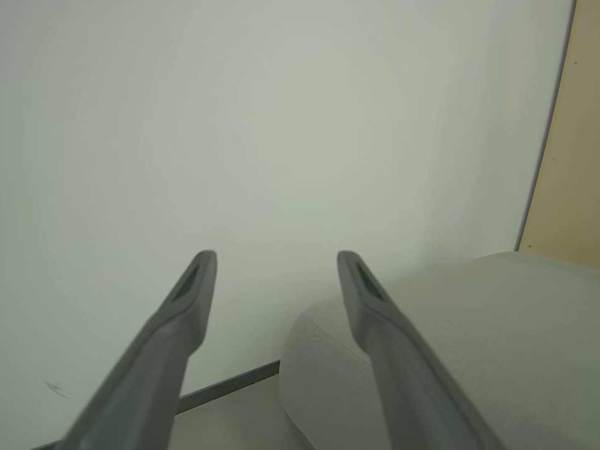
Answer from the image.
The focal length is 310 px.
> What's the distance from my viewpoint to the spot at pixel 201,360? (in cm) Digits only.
74
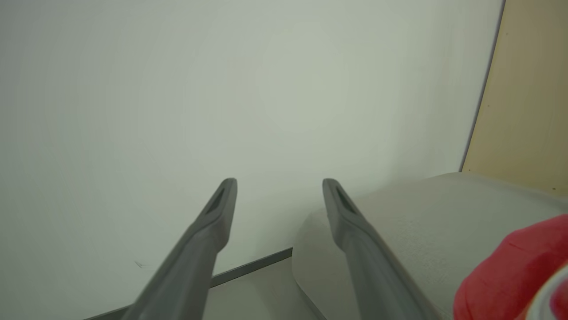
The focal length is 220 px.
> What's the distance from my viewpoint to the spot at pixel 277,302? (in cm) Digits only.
75
